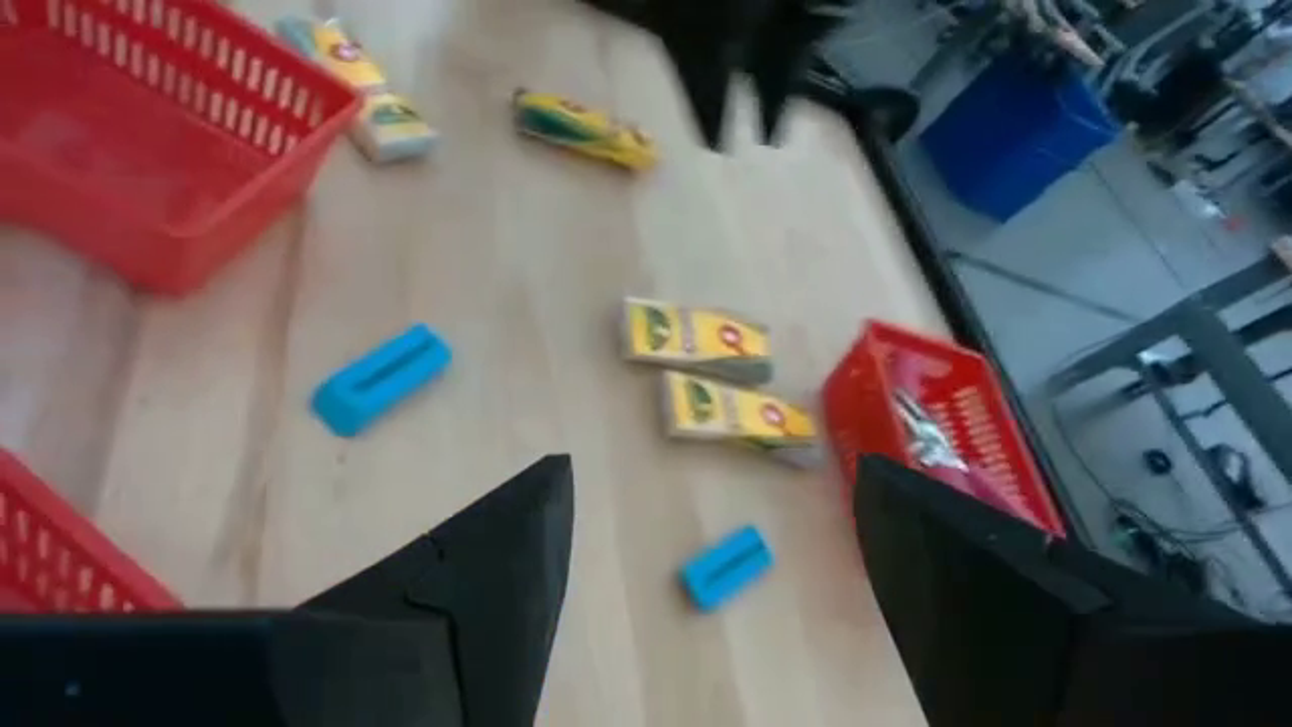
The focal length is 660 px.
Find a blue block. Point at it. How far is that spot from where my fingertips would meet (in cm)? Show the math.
Where the fingertips would meet: at (712, 479), depth ~ 10.9 cm
Blue block: at (366, 390), depth ~ 26.2 cm
Forward = object depth - fingertip depth = 26.2 - 10.9 = 15.3 cm
Right of the fingertips ~ -12.4 cm
Down from the fingertips ~ -0.9 cm
Straight-line distance = sqrt(forward**2 + right**2 + down**2) = sqrt(15.3**2 + (-12.4)**2 + (-0.9)**2) = 19.7 cm
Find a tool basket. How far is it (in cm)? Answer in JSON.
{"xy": [172, 122], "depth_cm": 29.4}
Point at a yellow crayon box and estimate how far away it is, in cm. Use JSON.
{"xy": [679, 336], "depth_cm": 35.8}
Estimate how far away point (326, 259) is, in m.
0.30
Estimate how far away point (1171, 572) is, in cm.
225.2
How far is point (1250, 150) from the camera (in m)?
4.05
